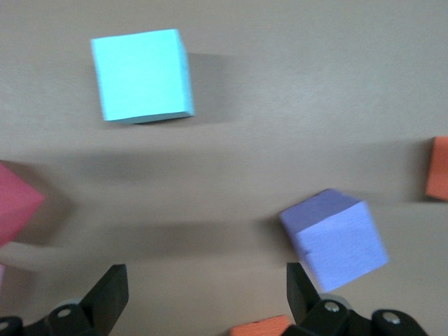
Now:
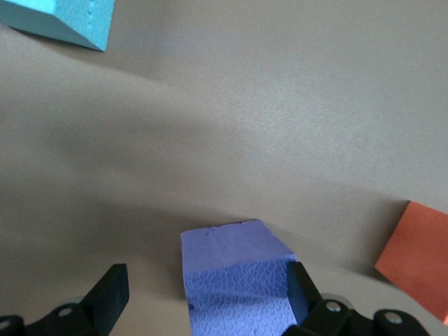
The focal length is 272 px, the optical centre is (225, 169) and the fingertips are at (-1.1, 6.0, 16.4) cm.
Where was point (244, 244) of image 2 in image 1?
[326, 206]
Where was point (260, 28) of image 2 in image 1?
[286, 61]
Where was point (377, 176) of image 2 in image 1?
[404, 128]
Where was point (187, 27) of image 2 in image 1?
[239, 79]
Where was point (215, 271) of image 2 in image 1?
[314, 226]
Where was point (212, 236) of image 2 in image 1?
[302, 209]
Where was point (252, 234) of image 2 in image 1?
[328, 199]
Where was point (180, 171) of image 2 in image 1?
[268, 174]
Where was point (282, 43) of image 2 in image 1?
[304, 65]
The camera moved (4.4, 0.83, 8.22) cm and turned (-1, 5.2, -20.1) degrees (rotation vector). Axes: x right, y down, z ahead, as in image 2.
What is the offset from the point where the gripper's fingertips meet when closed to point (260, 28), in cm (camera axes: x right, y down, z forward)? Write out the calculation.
In image 1: (286, 61)
Lens distortion: small
Without the rotation = (286, 61) rotated by (1, -5.2, 20.1) degrees = (295, 81)
Disparity in y = 81 - 28 = 53 px
Pixels from centre = 81 - 169 = -88 px
Depth = (focal length × move down - pixels from centre × move ahead) / disparity = (272 × 0.83 - (-88) × 8.22) / 53 = (225.76 - (-723.36)) / 53 = 949.12 / 53 = 17.9 cm
Right of the camera = (x - centre x) × depth / focal length = (260 - 225) × 17.9 / 272 = 2.3 cm
Down from the camera = (y - centre y) × depth / focal length = (28 - 169) × 17.9 / 272 = -9.3 cm
From the fingertips = (right, down, depth) - fingertips = (2.3, -9.3, 17.9) - (-1.1, 6.0, 16.4) = (3.4, -15.3, 1.5) cm
Is that point where the fingertips would close? no
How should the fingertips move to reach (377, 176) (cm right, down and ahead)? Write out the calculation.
In image 1: (404, 128)
Lens distortion: small
Without the rotation = (404, 128) rotated by (1, -5.2, 20.1) degrees = (375, 182)
Disparity in y = 182 - 176 = 6 px, too small to triangulate
Depth ≈ 19.8 cm
Right of the camera ≈ 11.2 cm
Down from the camera ≈ 0.6 cm
From the fingertips = (right, down, depth) - fingertips = (11.2, 0.6, 19.8) - (-1.1, 6.0, 16.4) = (12.3, -5.4, 3.4) cm
Is that point where the fingertips would close? no
